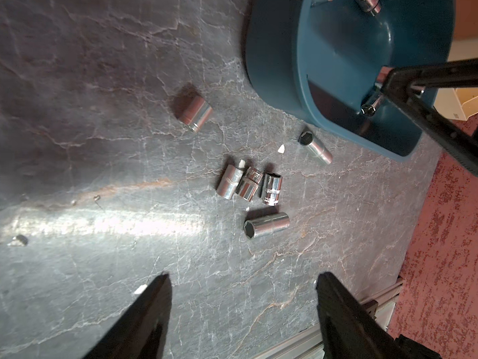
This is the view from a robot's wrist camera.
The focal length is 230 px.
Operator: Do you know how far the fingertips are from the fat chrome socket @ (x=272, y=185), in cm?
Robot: About 12 cm
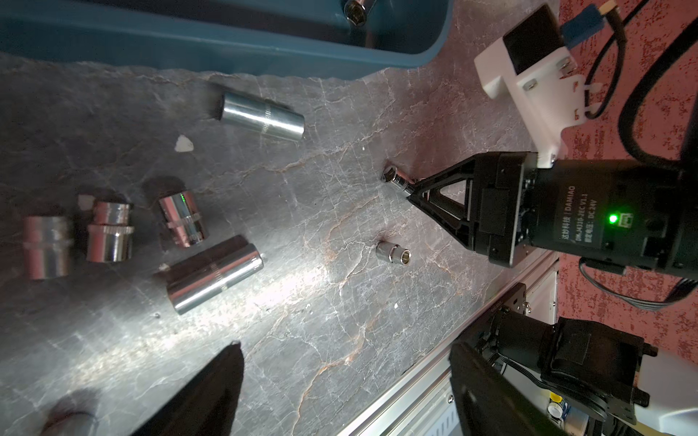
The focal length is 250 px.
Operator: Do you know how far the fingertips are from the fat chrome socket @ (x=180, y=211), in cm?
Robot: About 10 cm
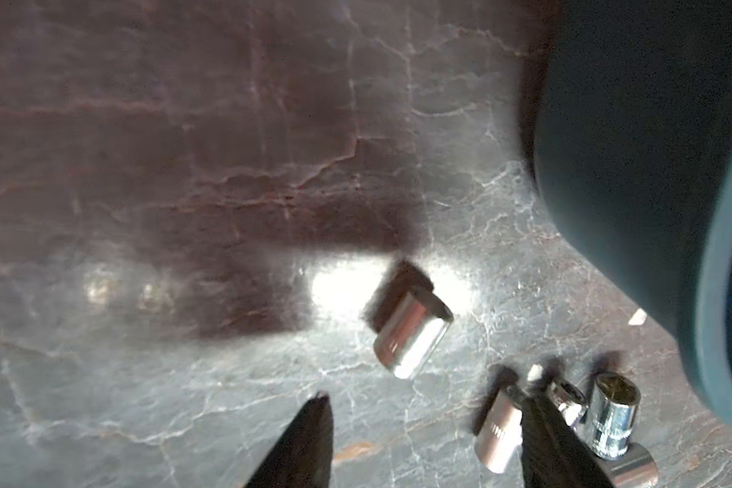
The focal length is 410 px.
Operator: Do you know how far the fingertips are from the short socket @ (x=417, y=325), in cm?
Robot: About 2 cm
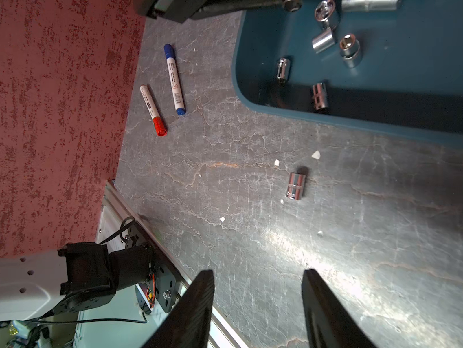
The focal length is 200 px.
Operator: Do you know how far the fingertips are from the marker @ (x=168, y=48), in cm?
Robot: About 43 cm
